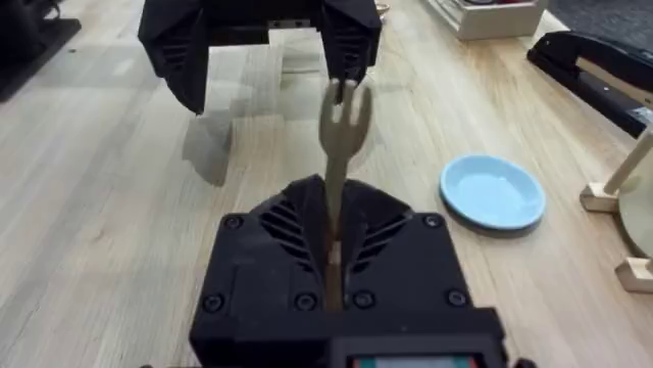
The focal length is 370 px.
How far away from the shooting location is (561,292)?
0.774 ft

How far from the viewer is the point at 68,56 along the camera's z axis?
1.455ft

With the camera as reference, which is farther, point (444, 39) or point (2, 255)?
point (444, 39)

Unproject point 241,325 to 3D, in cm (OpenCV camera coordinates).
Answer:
(-2.4, 4.0, 10.1)

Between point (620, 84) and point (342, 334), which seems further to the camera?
point (620, 84)

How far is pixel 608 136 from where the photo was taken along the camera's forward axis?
14.24 inches

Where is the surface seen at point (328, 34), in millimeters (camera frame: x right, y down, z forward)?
(-3, -116, 301)

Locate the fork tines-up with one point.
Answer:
[342, 118]

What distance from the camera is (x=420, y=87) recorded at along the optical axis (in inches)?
17.61

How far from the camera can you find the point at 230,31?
0.32m

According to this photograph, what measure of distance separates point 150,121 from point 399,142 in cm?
25.8

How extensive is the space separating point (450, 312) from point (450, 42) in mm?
526

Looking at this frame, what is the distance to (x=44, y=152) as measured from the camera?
348 millimetres

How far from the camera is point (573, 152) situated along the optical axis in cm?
34.5

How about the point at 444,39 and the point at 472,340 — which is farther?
the point at 444,39

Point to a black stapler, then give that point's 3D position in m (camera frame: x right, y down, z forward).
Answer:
[597, 62], at (0.273, -0.119, 0.381)

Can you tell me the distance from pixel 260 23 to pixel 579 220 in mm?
299

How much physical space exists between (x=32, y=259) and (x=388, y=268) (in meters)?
0.27

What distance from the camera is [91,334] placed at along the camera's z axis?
0.22 metres
